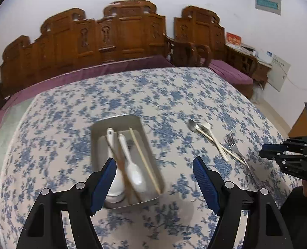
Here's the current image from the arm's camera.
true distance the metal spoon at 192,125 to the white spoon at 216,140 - 79 millimetres
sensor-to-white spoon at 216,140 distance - 320 millimetres
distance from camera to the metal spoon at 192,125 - 358 millimetres
